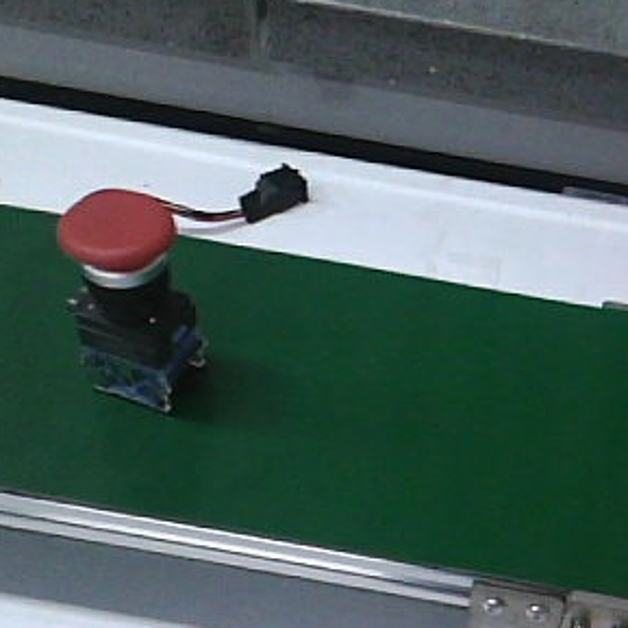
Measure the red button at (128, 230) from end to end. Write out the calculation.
Real size ≈ 3.7 cm
Opposite edges: (59, 230), (174, 230)
Size in pixels = 174 − 59 = 115 px
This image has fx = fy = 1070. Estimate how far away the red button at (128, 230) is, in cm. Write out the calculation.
Distance from the camera = focal length × real size ÷ size in pixels = 1070 × 3.7 ÷ 115 = 34.4 cm
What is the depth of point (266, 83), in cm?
61.5
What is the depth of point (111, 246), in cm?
35.3
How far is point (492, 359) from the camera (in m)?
0.439
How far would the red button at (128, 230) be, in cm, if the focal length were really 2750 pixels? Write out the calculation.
Distance from the camera = focal length × real size ÷ size in pixels = 2750 × 3.7 ÷ 115 = 88.5 cm
